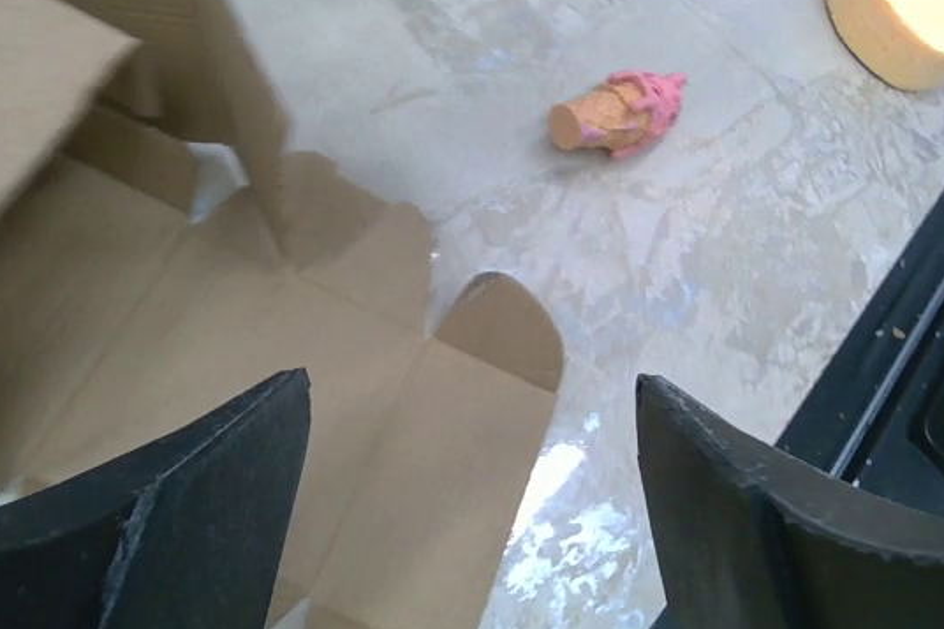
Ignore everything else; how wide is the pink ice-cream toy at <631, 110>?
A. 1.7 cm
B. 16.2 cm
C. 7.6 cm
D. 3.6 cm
D
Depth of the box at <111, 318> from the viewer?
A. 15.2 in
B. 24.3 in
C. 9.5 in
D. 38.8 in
C
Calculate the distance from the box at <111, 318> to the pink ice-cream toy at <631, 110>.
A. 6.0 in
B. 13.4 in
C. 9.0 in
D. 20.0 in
C
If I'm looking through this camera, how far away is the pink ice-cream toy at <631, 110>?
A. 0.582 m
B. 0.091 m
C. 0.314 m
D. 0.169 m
C
